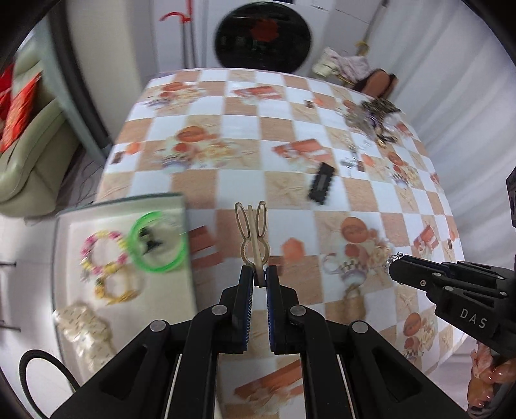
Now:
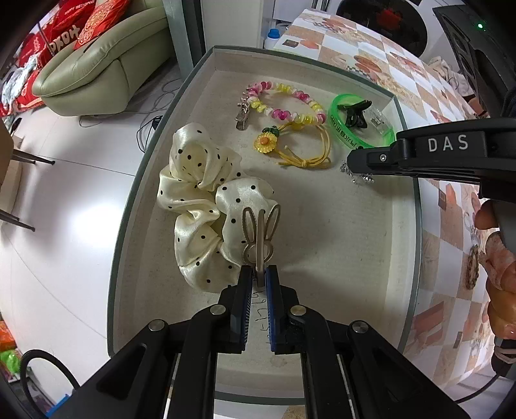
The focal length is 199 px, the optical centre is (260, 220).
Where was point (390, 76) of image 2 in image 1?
[217, 135]
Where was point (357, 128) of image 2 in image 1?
[158, 246]
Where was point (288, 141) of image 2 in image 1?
[111, 283]
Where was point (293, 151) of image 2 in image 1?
[114, 290]
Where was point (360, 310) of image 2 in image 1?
hidden
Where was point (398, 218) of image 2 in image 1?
hidden
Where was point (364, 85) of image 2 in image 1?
[154, 199]
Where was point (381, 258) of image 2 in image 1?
hidden
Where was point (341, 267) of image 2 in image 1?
hidden
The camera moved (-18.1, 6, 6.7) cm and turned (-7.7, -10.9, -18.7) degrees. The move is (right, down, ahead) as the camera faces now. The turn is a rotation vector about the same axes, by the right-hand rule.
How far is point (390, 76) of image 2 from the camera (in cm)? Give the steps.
Same point in image 1: (217, 135)
Lens distortion: too large to triangulate
Estimated depth ≈ 21.6 cm
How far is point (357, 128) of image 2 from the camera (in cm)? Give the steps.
Same point in image 1: (158, 246)
Lens distortion: too large to triangulate
Estimated depth ≈ 17.1 cm
